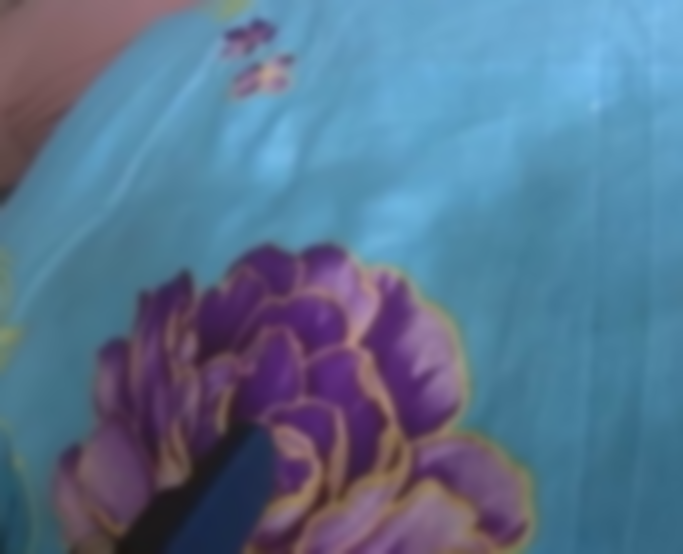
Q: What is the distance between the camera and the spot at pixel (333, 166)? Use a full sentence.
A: Looking through the camera, the spot at pixel (333, 166) is about 24.6 cm away.
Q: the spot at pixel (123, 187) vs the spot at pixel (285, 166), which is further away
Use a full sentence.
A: As for the spot at pixel (123, 187) and the spot at pixel (285, 166), the farther away is the spot at pixel (123, 187).
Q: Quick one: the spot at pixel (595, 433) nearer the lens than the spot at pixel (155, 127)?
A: Yes
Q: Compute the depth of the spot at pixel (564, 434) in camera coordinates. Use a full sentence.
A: The estimated depth of the spot at pixel (564, 434) from the camera is 14.1 cm.
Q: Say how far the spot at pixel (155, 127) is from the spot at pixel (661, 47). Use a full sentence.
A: The vector from the spot at pixel (155, 127) to the spot at pixel (661, 47) has a length of 28.2 cm.
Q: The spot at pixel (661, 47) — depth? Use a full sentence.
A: Measured from the camera, the spot at pixel (661, 47) is 21.9 cm away.
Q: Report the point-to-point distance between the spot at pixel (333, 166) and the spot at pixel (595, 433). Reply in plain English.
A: Straight-line distance, the spot at pixel (333, 166) to the spot at pixel (595, 433): 15.7 cm.
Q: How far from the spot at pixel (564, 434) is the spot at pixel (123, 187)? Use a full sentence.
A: The distance separating the spot at pixel (123, 187) and the spot at pixel (564, 434) is roughly 25.8 cm.
